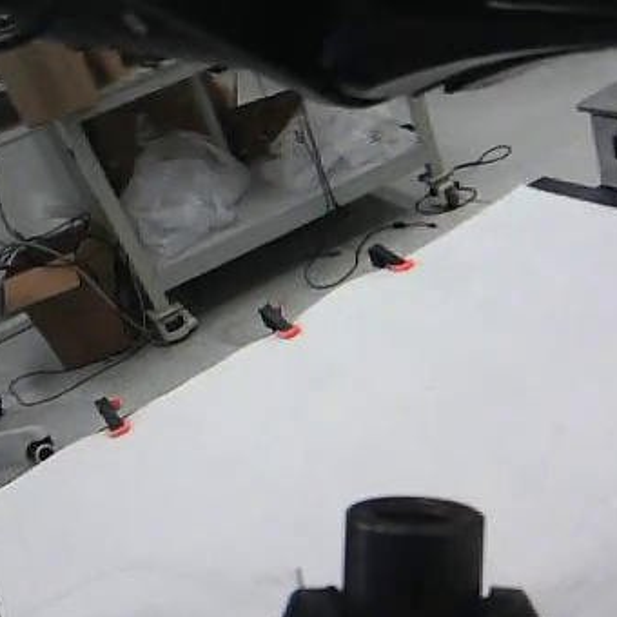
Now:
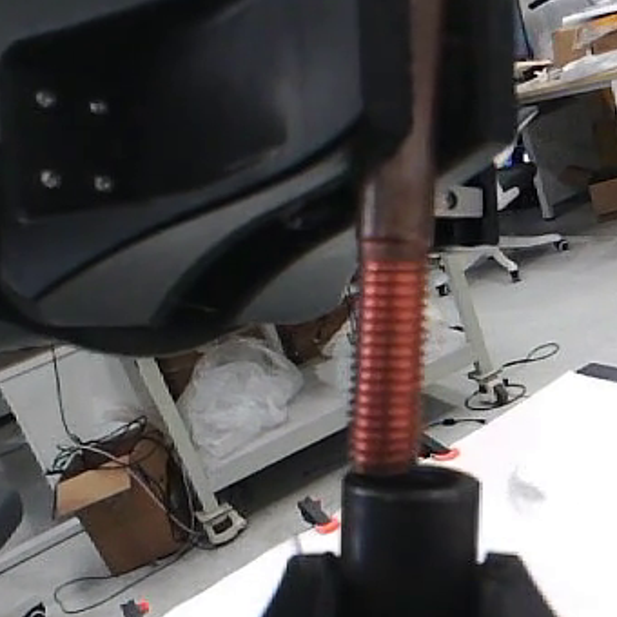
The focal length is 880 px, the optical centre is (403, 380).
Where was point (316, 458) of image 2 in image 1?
[269, 259]
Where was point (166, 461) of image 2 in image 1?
[113, 260]
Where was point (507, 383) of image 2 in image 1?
[458, 186]
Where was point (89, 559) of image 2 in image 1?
[42, 354]
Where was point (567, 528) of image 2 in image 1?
[514, 337]
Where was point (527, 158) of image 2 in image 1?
out of view
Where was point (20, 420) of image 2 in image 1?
out of view
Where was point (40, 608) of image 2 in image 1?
out of view
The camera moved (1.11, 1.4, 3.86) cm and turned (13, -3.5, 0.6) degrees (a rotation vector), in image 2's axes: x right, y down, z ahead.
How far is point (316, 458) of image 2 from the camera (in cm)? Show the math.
In image 1: (269, 259)
Lens distortion: small
With the camera's turn undone = (269, 259) rotated by (-13, 3.5, -0.6) degrees = (324, 461)
Disparity in x = 324 − 316 = 8 px, too small to triangulate
Depth ≈ 293.5 cm
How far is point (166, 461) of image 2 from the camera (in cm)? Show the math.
In image 1: (113, 260)
Lens distortion: small
With the camera's turn undone = (113, 260) rotated by (-13, 3.5, -0.6) degrees = (173, 464)
Disparity in x = 173 − 166 = 7 px, too small to triangulate
Depth ≈ 260.6 cm
